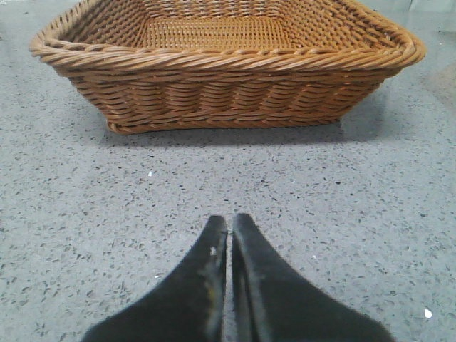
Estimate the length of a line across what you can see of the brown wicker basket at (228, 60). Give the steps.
Actual span ≈ 20.7 cm
Opposite edges: (53, 67), (405, 67)
Span in pixels = 405 - 53 = 352 px
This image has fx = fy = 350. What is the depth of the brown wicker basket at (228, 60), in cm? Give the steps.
Depth = focal length · actual span / span in pixels = 350 · 20.7 / 352 = 20.6 cm
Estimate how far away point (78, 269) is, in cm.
15.9
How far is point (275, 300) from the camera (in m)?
0.064
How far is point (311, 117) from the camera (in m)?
0.256
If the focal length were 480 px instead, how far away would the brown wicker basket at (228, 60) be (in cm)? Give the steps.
Depth = focal length · actual span / span in pixels = 480 · 20.7 / 352 = 28.2 cm
